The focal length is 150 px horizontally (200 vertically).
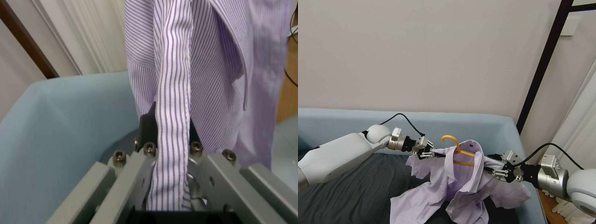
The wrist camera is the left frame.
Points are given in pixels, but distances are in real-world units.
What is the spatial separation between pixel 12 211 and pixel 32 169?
9.4 centimetres

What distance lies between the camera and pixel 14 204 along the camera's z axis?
39.7 cm

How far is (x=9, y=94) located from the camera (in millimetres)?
592

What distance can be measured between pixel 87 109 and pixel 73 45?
0.529 meters

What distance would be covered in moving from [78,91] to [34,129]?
171mm

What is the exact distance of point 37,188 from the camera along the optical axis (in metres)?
0.460

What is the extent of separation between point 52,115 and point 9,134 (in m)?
0.140

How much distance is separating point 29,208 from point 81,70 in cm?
76.1

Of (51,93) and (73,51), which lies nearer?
(51,93)

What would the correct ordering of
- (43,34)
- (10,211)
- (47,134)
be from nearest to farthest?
(10,211) < (47,134) < (43,34)

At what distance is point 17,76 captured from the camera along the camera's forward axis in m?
0.636

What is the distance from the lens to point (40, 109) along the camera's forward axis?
546mm

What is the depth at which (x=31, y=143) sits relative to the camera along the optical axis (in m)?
0.484

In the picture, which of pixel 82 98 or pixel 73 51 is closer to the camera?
pixel 82 98

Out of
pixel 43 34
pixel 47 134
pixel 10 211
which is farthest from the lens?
pixel 43 34

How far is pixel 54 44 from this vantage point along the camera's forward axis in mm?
916

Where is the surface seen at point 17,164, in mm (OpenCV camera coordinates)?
(-374, 111, 432)

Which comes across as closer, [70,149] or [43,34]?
[70,149]

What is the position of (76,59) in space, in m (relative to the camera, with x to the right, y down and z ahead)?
(-0.471, -0.268, 1.005)

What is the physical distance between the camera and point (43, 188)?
0.473m

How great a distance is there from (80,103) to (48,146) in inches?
6.31

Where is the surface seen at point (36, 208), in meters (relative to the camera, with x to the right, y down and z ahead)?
(-0.324, 0.207, 0.440)

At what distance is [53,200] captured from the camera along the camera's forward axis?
49.4 centimetres
